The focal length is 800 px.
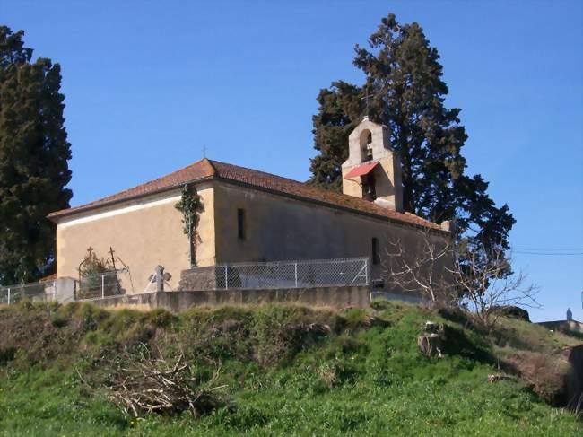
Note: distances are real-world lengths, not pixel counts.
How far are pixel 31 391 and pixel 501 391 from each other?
12.1 meters

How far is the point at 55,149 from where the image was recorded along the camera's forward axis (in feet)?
128

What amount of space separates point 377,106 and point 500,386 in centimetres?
2873

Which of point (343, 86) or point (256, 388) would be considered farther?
point (343, 86)

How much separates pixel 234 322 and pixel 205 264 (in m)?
4.79

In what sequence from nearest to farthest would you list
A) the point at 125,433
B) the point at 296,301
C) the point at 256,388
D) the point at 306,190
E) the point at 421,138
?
the point at 125,433
the point at 256,388
the point at 296,301
the point at 306,190
the point at 421,138

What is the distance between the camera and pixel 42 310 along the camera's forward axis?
82.6 feet

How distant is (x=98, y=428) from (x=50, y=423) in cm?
135

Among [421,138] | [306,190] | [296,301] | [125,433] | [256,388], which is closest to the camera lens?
[125,433]

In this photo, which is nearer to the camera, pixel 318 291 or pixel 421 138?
pixel 318 291

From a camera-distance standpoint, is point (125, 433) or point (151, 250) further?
point (151, 250)

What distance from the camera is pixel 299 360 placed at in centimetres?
2181

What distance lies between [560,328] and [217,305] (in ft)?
70.4

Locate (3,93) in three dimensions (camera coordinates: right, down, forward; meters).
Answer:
(-14.08, -6.09, 39.06)

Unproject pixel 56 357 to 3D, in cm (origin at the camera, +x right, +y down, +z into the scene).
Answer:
(-671, 397, 2288)

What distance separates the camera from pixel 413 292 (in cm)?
3434

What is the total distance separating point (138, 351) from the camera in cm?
2227

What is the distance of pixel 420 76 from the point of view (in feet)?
151

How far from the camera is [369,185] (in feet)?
136

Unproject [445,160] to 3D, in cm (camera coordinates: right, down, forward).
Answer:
(868, -329, 4512)

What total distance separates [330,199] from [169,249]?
7924 mm

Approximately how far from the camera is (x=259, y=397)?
19.9 m

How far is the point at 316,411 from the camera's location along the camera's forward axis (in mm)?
18000
